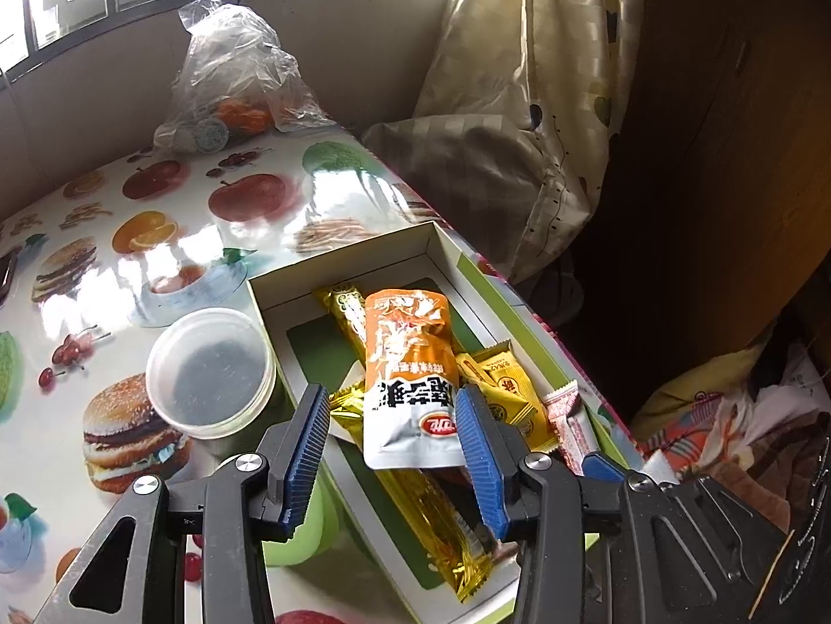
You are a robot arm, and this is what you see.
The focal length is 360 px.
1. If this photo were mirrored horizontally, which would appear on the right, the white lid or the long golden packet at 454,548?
the white lid
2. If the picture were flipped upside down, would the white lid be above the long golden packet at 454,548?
no
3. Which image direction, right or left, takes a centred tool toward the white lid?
left
